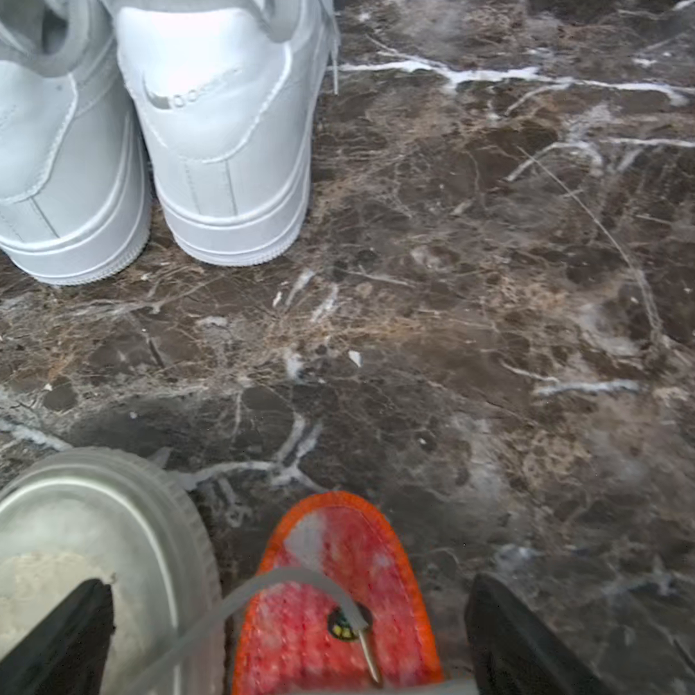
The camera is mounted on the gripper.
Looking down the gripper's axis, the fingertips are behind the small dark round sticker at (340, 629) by 4.2 centimeters.
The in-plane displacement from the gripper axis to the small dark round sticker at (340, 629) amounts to 2.0 centimeters right and 7.4 centimeters down.
